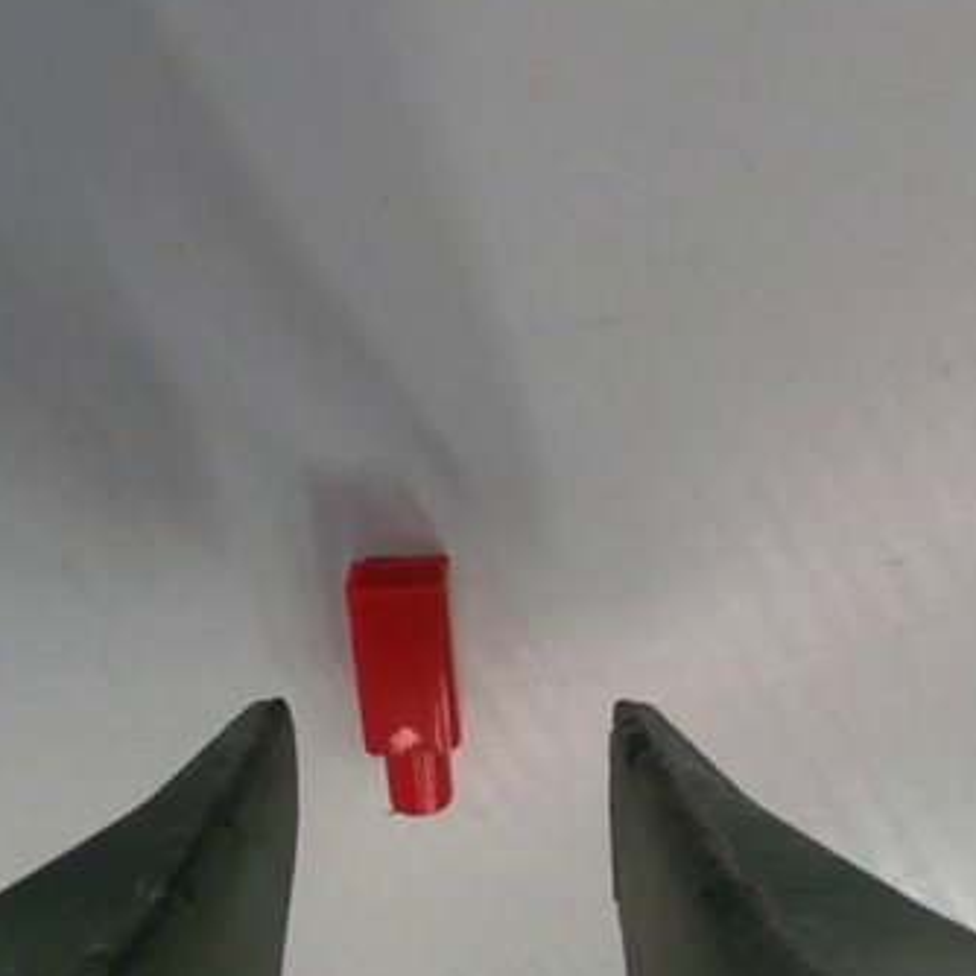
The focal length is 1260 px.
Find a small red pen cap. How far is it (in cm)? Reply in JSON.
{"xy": [393, 585], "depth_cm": 15.9}
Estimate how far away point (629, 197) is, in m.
0.148
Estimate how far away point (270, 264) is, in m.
0.152
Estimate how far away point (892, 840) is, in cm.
18.1
